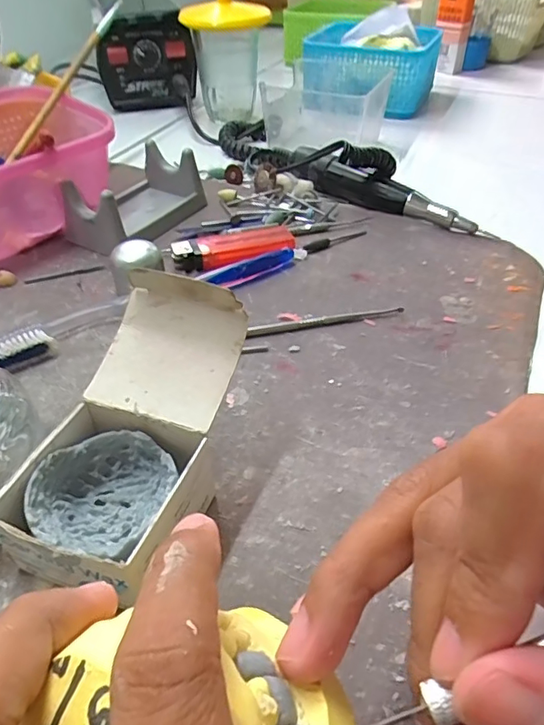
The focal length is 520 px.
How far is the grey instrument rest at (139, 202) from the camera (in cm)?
36.8
